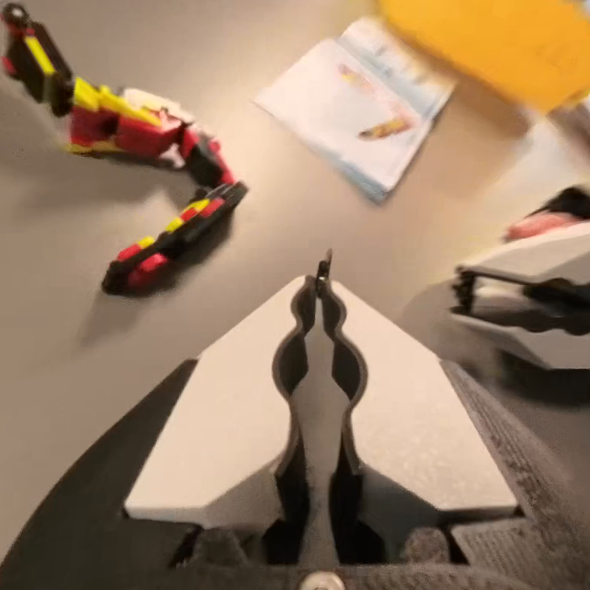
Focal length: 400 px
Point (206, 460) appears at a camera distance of 7.1 cm.
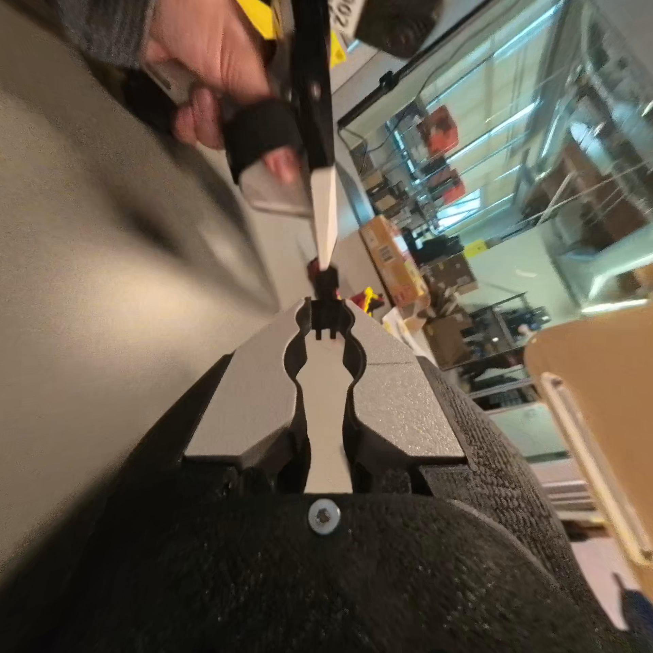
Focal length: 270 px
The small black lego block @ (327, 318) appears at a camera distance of 14.6 cm.
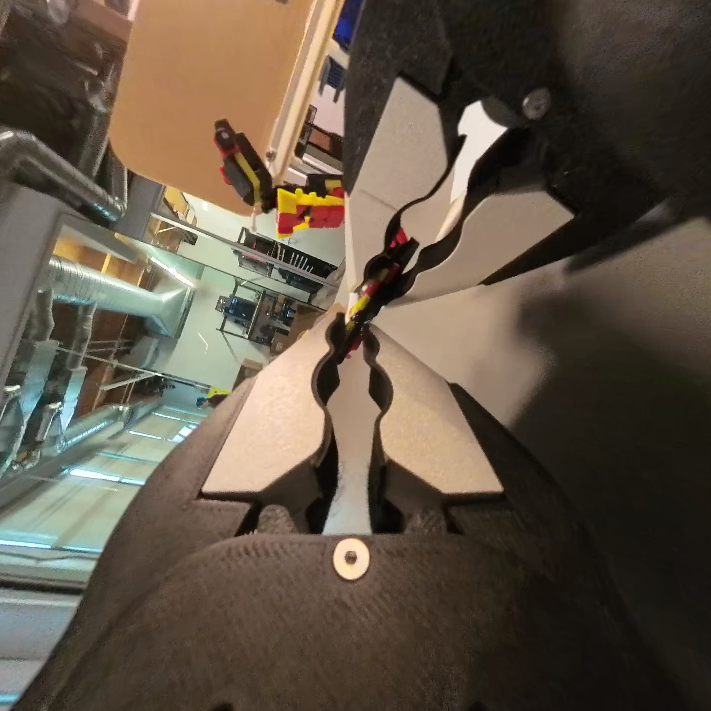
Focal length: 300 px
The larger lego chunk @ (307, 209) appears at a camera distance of 14.6 cm.
